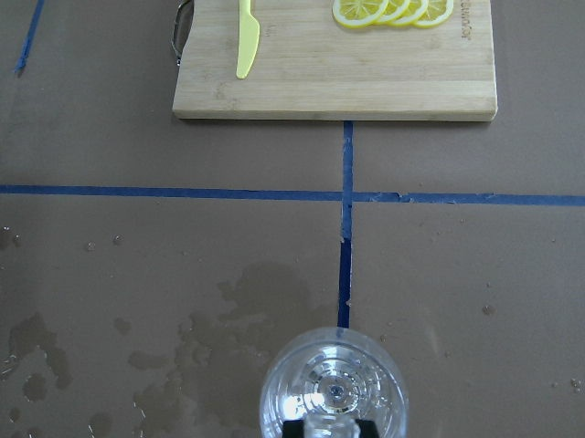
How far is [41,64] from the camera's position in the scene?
51.2cm

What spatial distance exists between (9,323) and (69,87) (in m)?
0.272

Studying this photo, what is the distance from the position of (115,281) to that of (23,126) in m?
0.229

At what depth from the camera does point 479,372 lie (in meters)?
0.356

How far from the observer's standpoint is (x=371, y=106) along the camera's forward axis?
423 mm

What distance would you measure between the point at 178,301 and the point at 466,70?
36.3 centimetres

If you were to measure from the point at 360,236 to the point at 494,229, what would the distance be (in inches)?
4.82

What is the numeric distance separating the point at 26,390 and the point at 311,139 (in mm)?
369

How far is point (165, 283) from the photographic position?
0.413 meters

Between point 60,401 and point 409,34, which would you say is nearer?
point 60,401

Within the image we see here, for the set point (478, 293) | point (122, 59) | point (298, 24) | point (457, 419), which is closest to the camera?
point (457, 419)

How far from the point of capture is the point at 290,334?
15.12 inches

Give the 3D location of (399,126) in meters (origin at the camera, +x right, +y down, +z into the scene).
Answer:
(0.108, -0.093, 0.430)

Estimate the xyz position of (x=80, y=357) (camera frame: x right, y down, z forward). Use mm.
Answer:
(-202, 133, 402)

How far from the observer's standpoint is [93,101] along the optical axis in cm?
48.6

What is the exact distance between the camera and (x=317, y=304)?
389 millimetres

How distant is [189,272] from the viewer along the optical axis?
0.413m

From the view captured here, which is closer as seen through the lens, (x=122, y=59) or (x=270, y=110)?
(x=270, y=110)

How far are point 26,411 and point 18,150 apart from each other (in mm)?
280

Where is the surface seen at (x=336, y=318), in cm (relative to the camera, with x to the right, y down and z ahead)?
(3.9, 9.1, 38.3)

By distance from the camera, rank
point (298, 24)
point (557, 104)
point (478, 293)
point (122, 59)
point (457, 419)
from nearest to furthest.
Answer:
point (457, 419) < point (478, 293) < point (557, 104) < point (298, 24) < point (122, 59)

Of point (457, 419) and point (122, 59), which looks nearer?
point (457, 419)

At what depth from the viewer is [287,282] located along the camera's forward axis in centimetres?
39.8
